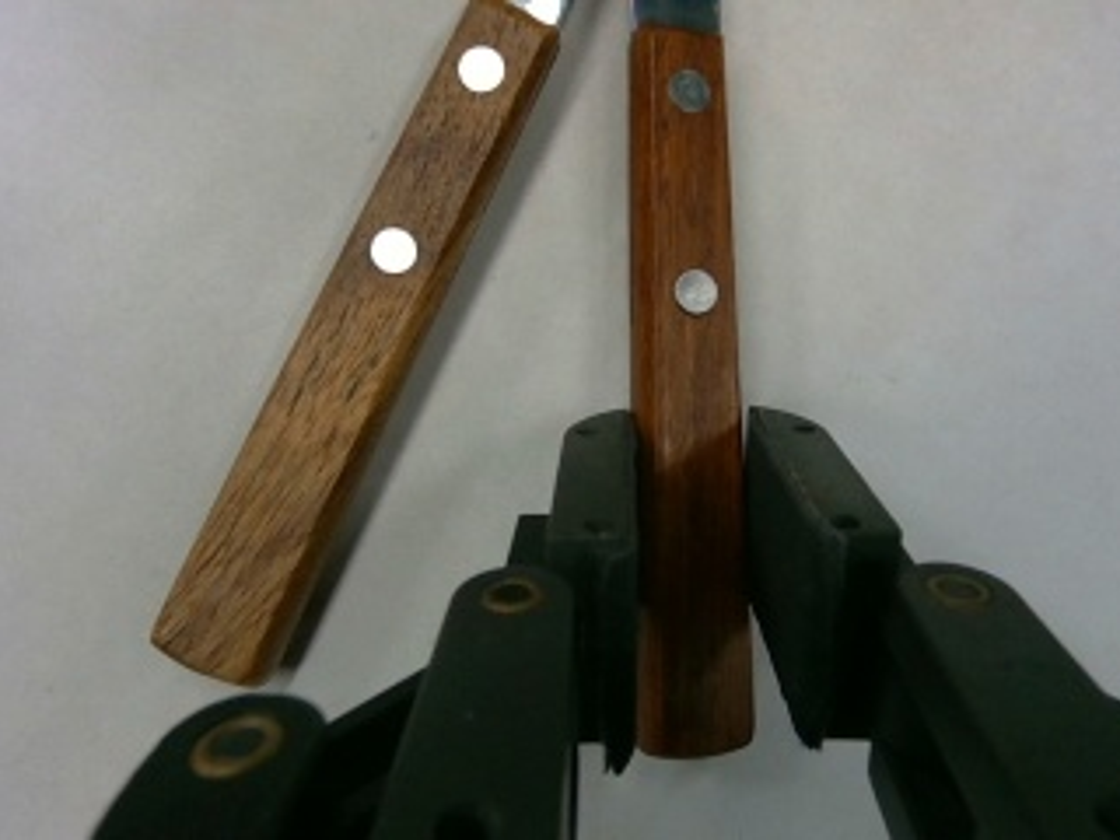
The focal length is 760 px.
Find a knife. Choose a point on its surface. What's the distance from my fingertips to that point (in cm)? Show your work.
Where the fingertips would meet: pixel (690, 471), depth ≈ 11.4 cm
Knife: pixel (243, 586), depth ≈ 10.0 cm
Ahead = object depth − fingertip depth = 10.0 − 11.4 = -1.4 cm
Right of the fingertips ≈ -6.0 cm
Down from the fingertips ≈ 1.4 cm
Straight-line distance = √(ahead² + right² + down²) = √((-1.4)² + (-6.0)² + 1.4²) = 6.3 cm
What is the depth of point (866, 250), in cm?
11.4
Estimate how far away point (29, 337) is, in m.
0.110
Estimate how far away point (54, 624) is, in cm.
10.8
